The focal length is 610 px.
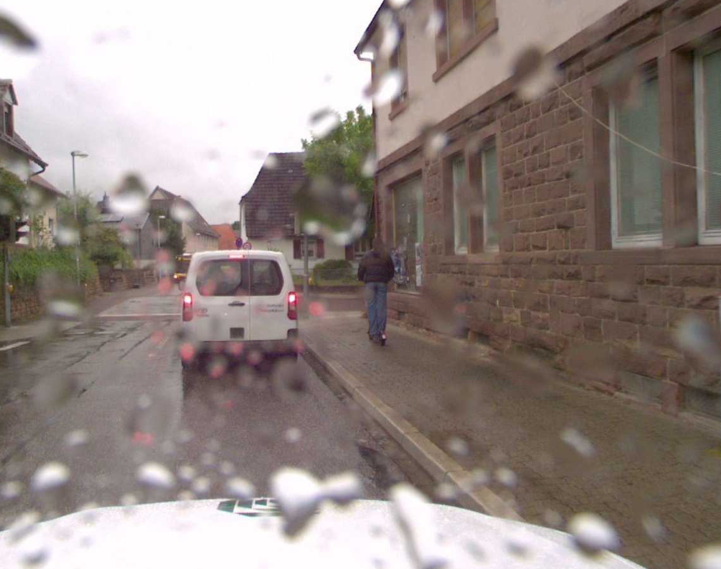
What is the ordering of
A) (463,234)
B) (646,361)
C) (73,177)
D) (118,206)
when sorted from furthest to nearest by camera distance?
(118,206)
(73,177)
(463,234)
(646,361)

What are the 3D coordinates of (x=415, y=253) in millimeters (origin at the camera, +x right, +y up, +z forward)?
(1019, 640, 12905)

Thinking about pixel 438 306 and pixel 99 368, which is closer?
pixel 99 368

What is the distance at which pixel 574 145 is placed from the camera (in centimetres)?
697

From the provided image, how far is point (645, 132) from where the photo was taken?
6.35 m

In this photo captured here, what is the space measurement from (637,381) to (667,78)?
8.81 ft

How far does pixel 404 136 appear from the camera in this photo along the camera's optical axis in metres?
12.8

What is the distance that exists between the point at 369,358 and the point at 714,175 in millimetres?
5097

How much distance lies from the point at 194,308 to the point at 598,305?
5.13 metres

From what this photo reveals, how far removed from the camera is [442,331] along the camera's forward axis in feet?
36.1

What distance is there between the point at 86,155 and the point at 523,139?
70.5 ft

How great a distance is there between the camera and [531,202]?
8.02 meters

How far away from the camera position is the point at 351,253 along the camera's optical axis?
42003mm

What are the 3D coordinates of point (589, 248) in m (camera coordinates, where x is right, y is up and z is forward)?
(2.27, 0.37, 6.80)

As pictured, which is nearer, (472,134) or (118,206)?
(472,134)

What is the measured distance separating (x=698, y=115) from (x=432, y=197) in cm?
591

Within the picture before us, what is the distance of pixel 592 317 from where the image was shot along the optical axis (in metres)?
6.75

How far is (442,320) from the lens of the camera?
10.9 m

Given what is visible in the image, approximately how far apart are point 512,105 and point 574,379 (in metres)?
3.49

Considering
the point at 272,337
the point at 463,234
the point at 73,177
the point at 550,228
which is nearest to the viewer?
the point at 550,228

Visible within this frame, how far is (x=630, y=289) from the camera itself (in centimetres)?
617

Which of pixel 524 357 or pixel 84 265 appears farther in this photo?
pixel 84 265

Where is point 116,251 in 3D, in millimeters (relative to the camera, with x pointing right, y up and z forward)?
(-17158, 2275, 40642)
